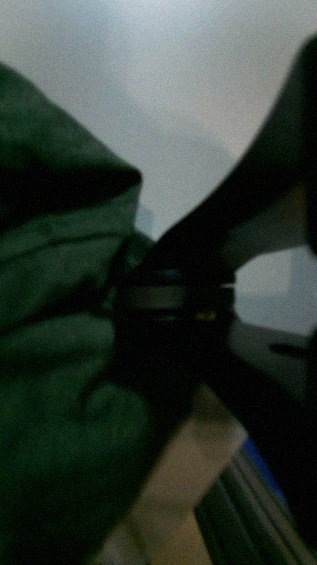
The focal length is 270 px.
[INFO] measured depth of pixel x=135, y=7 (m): 0.11
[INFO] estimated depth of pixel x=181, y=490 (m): 0.14
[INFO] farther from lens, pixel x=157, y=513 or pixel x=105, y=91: pixel x=157, y=513
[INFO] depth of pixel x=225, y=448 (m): 0.15
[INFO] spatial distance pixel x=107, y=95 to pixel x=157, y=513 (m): 0.20
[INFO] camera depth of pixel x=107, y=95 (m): 0.11
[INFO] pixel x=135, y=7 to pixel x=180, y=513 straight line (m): 0.24
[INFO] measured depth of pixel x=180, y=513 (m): 0.15
